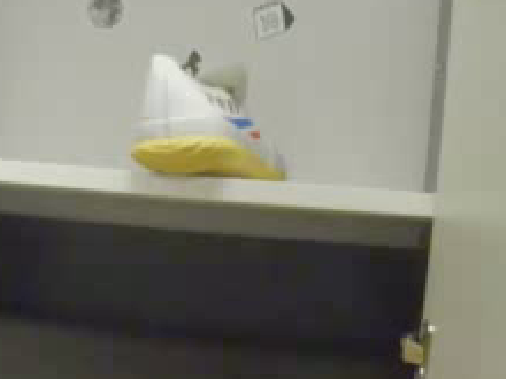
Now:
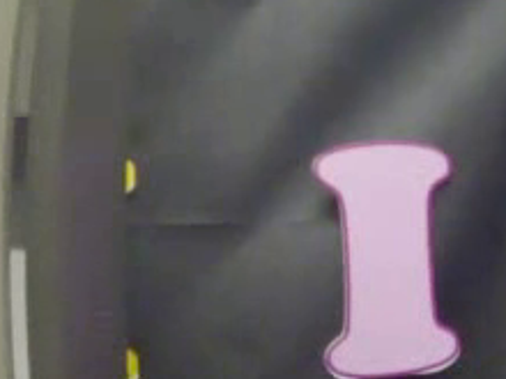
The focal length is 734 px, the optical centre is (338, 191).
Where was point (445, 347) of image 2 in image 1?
out of view
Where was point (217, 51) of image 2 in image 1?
out of view
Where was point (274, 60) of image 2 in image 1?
out of view
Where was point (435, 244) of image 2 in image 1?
out of view
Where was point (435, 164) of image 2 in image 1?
out of view
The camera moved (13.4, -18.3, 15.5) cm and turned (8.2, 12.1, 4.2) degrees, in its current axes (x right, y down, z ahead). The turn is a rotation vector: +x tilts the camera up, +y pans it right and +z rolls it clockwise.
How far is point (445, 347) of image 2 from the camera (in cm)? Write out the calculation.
Match in image 1: out of view, so can't triangulate
Estimated depth ~ 81.1 cm
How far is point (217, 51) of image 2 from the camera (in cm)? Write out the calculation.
Match in image 1: out of view, so can't triangulate
Estimated depth ~ 82.2 cm
